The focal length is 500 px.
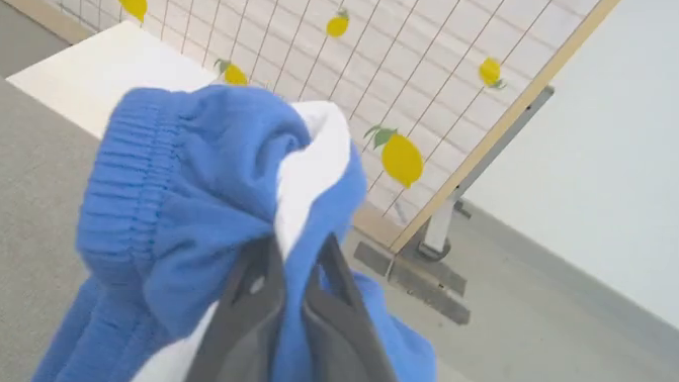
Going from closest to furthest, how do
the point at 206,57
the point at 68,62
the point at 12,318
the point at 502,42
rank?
the point at 12,318
the point at 502,42
the point at 68,62
the point at 206,57

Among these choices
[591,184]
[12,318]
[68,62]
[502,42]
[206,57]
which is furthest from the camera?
[591,184]

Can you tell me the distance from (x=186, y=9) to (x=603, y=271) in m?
0.97

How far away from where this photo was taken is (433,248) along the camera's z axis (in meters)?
0.96

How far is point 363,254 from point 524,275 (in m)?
0.37

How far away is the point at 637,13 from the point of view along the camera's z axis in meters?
0.81

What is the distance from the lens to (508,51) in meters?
0.71

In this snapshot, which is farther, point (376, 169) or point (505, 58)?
point (376, 169)

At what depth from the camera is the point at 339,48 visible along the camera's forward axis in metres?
0.80

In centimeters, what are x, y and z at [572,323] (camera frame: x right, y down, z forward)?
(46.2, 26.6, 106.7)

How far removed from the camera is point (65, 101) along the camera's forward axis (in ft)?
2.37

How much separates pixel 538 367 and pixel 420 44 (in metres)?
0.63

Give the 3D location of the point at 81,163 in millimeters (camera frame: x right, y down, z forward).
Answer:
(-228, -24, 420)

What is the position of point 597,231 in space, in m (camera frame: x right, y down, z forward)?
(0.500, 0.080, 1.046)

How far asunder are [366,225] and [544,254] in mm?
404

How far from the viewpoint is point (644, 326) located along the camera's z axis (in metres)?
1.13

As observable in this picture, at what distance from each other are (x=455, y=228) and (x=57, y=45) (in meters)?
0.94

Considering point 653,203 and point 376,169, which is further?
point 653,203

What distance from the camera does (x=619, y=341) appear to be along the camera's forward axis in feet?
3.58

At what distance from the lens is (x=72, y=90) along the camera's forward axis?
0.75m

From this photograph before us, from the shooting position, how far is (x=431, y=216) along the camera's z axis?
1.01 m

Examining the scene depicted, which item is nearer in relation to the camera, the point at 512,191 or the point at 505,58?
the point at 505,58

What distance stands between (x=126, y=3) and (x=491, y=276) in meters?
0.90
